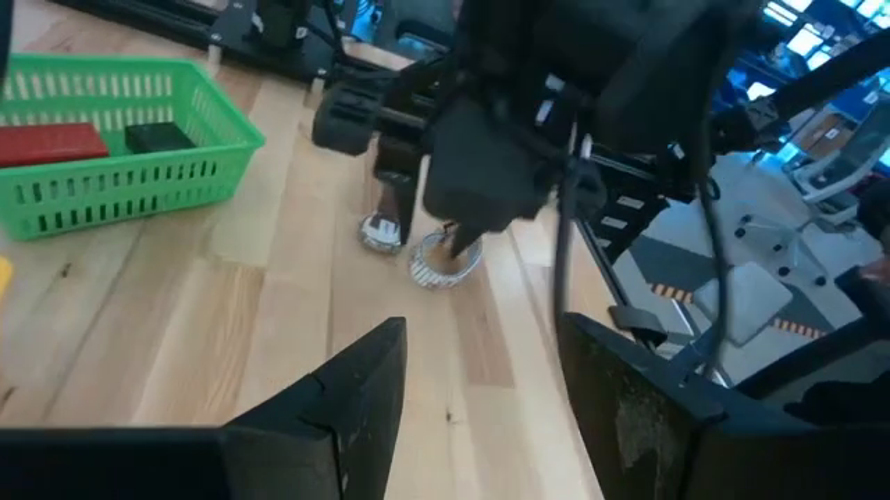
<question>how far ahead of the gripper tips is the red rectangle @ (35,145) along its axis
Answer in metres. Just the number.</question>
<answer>0.185</answer>
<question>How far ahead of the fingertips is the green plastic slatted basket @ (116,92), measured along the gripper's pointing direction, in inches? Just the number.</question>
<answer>9.4</answer>
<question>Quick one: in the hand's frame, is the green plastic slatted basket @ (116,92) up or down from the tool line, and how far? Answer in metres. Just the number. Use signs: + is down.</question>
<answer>-0.056</answer>
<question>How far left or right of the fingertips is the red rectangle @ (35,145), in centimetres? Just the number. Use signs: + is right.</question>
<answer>-26.6</answer>
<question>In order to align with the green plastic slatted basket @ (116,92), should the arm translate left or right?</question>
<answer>left</answer>
